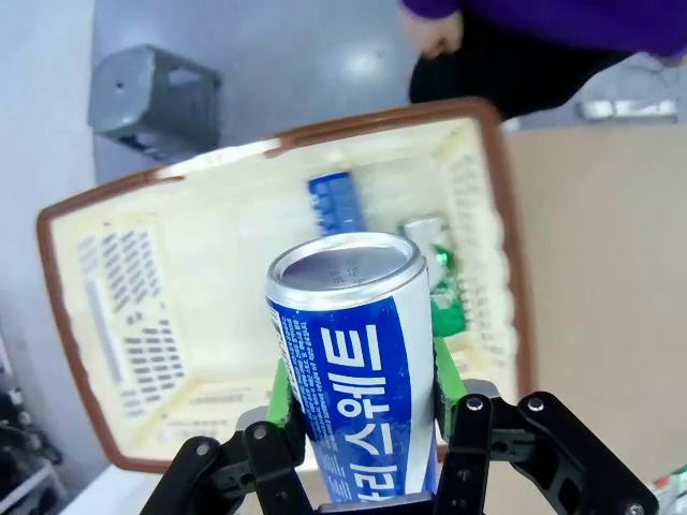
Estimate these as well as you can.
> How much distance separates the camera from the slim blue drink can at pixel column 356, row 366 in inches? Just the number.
4.1
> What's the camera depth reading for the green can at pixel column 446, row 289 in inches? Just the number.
15.5
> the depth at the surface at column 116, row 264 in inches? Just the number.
14.7
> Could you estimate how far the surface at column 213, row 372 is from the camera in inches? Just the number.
19.2
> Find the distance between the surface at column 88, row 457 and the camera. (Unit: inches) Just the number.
49.4
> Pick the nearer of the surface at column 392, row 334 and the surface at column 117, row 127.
surface at column 392, row 334
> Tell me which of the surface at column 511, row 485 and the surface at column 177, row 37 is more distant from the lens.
surface at column 177, row 37
